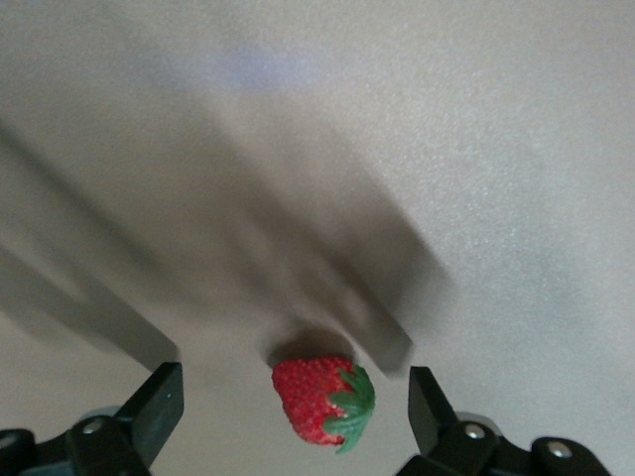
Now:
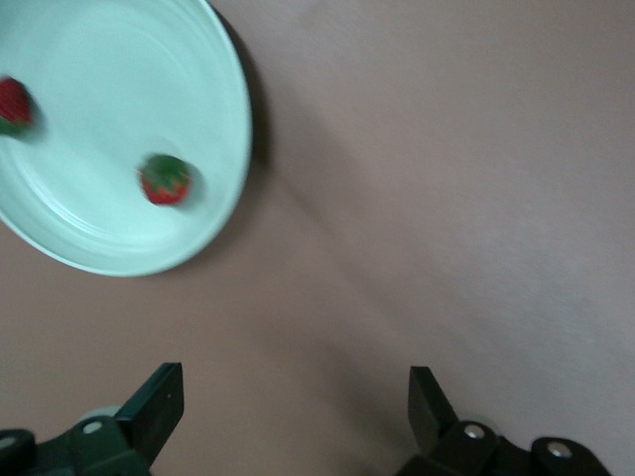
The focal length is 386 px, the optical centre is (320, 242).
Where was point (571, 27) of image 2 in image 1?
out of view
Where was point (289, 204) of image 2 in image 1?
out of view
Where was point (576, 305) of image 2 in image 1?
out of view
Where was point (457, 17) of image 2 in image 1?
out of view
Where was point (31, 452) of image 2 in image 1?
on the gripper
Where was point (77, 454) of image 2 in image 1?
on the gripper
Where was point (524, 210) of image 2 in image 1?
out of view
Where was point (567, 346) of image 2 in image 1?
out of view
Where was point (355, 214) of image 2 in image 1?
out of view
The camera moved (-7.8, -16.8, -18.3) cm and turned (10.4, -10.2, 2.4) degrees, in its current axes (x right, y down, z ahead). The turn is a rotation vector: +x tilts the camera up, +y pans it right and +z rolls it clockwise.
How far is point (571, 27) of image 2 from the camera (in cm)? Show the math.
Match in image 1: out of view, so can't triangulate
Depth by eye ≈ 20.7 cm
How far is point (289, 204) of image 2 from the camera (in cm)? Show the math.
Match in image 1: out of view, so can't triangulate
Depth by eye ≈ 25.6 cm
